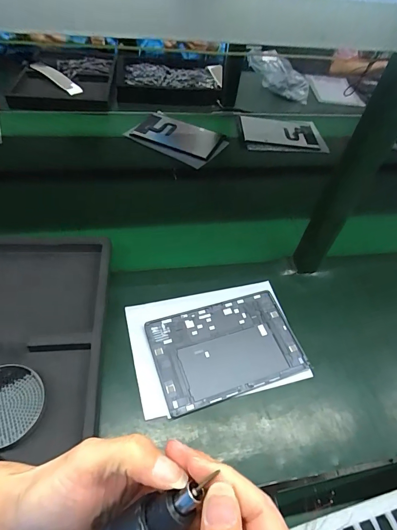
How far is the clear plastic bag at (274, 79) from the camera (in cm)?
122.0
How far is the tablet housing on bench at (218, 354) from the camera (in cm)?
59.6
